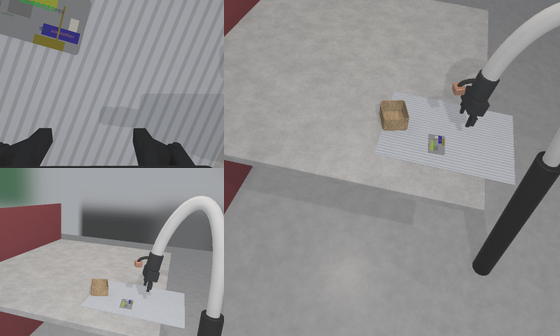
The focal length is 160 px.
As seen in the photo, which lies farther from the camera: the card at <45, 22> or the surface at <204, 165>? Answer in JSON. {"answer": "surface at <204, 165>"}
Range to the surface at <122, 150> in cm? Answer in JSON. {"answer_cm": 16.7}
Please tell me the depth of the surface at <206, 45> as seen from the camera. (Unit: cm) Answer in JSON. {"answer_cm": 16.2}
Measure how far the card at <45, 22> and the surface at <48, 113> are from each other. (Unit: cm) Answer in JSON. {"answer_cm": 8.9}
What's the depth of the surface at <121, 165> in this frame in cm? Answer in JSON. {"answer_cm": 16.9}
How much distance separates the camera from the surface at <48, 113> in cm? Answer in JSON. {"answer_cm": 15.9}
please estimate depth for the surface at <80, 45>
(Unit: cm) Answer in JSON. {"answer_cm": 15.4}
